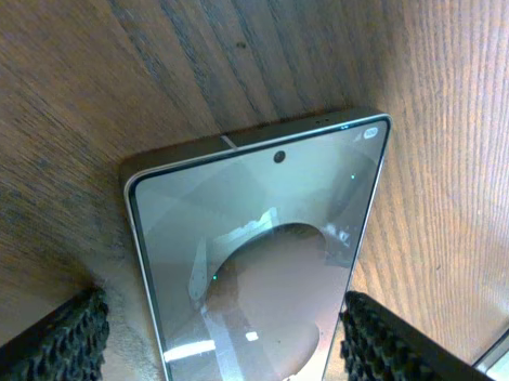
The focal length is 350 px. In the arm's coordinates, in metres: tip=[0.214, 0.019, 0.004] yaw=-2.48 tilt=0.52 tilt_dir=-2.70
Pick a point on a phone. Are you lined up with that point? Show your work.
Phone: pixel (248, 200)
Spot straight below the gripper: (208, 280)
Error right in the image: about 0.012 m
Error up in the image: about 0.026 m
Image right, in the arm's axes = (cos(yaw), sin(yaw)) = (cos(-2.48), sin(-2.48)) = (-0.789, -0.614)
Image up, in the arm's axes = (-sin(yaw), cos(yaw)) = (0.614, -0.789)
Move = error right * image right + error up * image up = 0.012 * (-0.789, -0.614) + 0.026 * (0.614, -0.789) = (0.006, -0.028) m
Target = tip + move = (0.214, 0.019) + (0.006, -0.028) = (0.220, -0.009) m
Distance to move = sqrt(0.006^2 + (-0.028)^2) = 0.029 m
Lined up (within 0.02 m)? 0.029 >= 0.02, so no
